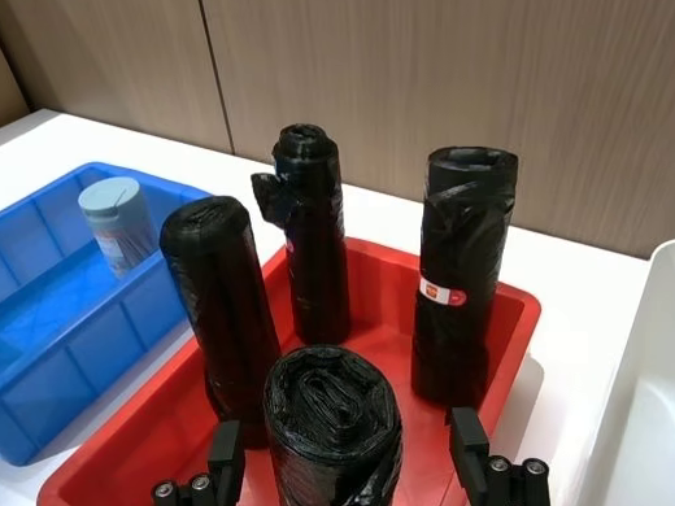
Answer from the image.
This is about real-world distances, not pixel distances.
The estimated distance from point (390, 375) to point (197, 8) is 42 cm.
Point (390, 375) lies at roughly 35 cm from the camera.
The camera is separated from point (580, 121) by 40 cm.
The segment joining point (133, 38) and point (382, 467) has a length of 61 cm.
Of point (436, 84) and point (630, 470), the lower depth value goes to point (630, 470).
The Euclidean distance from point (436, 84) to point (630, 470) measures 33 cm.
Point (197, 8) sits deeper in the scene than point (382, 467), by 39 cm.
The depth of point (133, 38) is 60 cm.
